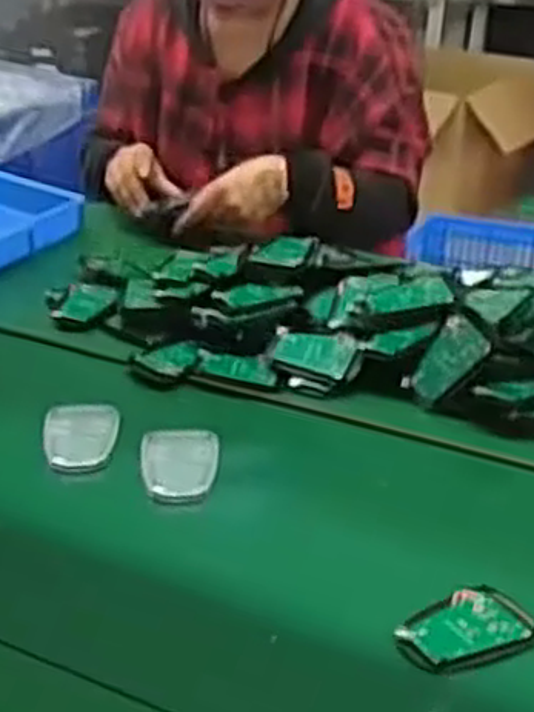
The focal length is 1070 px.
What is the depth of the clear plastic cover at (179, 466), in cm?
94.0
